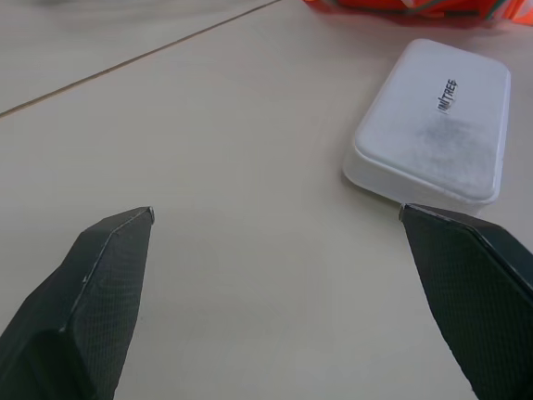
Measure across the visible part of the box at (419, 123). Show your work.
True size ~ 8.0 cm
Opposite edges: (369, 108), (504, 148)
Apparent size = sqrt((504 - 369)**2 + (148 - 108)**2) = 141 px
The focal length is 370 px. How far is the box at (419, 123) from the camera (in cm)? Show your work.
Depth = focal length * true size / apparent size = 370 * 8.0 / 141 = 21.0 cm
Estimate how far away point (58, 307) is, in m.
0.06
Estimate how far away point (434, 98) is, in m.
0.24
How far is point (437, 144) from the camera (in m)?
0.21
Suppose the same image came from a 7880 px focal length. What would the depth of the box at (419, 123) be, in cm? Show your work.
Depth = focal length * true size / apparent size = 7880 * 8.0 / 141 = 447.1 cm
